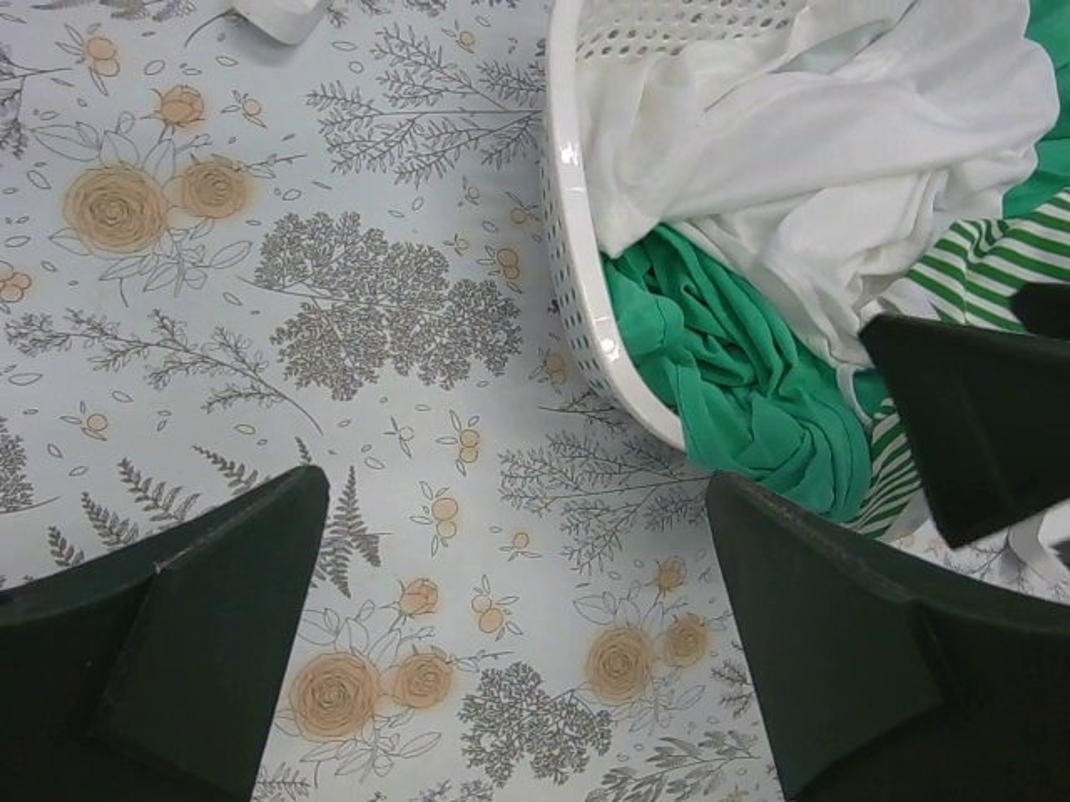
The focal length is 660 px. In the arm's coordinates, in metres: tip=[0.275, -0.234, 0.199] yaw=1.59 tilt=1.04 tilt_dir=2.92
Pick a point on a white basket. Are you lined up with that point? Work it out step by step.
White basket: at (637, 29)
Going straight down, the gripper lands at: (380, 482)
Error right in the picture ~ 0.115 m
Error up in the picture ~ 0.232 m
Picture right, in the arm's axes = (cos(yaw), sin(yaw)) = (cos(1.59), sin(1.59)) = (-0.019, 1.000)
Picture up, in the arm's axes = (-sin(yaw), cos(yaw)) = (-1.000, -0.019)
Move = error right * picture right + error up * picture up = 0.115 * (-0.019, 1.000) + 0.232 * (-1.000, -0.019) = (-0.234, 0.111) m
Goal = tip + move = (0.275, -0.234) + (-0.234, 0.111) = (0.041, -0.123) m
Distance to move = sqrt((-0.234)**2 + 0.111**2) = 0.259 m
Lined up (within 0.02 m)? 0.259 >= 0.02, so no
